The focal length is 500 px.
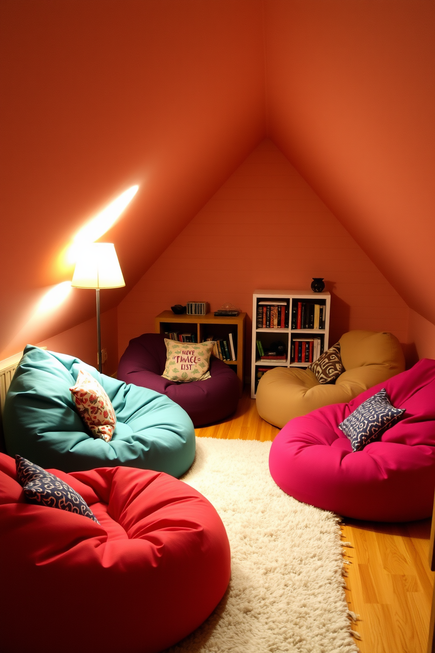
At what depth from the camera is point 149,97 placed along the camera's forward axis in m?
2.17

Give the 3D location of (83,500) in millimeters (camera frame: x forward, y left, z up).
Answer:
(2160, 578, -749)

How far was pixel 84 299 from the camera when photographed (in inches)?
162

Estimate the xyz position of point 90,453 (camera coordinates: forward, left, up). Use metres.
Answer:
(2.85, 0.72, -0.72)

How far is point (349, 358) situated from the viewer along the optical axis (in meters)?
4.39

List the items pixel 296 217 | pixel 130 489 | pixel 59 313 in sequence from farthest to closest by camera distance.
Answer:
pixel 296 217, pixel 59 313, pixel 130 489

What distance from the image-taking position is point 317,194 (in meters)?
4.95

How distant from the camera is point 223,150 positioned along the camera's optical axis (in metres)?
4.01

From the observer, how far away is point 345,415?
3529 mm

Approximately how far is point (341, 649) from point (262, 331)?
3080 millimetres

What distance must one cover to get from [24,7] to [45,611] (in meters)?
1.80

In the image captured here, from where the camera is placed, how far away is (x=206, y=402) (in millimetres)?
4027

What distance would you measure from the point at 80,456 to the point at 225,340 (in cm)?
235

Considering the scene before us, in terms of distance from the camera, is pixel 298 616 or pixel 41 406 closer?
pixel 298 616

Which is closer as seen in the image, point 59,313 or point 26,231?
point 26,231

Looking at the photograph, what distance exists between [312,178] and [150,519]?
11.1 feet

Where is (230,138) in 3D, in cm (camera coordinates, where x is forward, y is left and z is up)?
(389, -10, 146)

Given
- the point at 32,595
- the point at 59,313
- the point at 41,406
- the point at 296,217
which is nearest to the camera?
the point at 32,595

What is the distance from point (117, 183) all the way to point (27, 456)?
5.30 ft

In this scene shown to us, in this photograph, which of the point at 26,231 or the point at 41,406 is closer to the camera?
the point at 26,231

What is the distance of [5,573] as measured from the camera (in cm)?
167

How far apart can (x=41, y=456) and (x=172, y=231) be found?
2724 mm

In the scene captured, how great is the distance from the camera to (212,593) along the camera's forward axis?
6.63ft
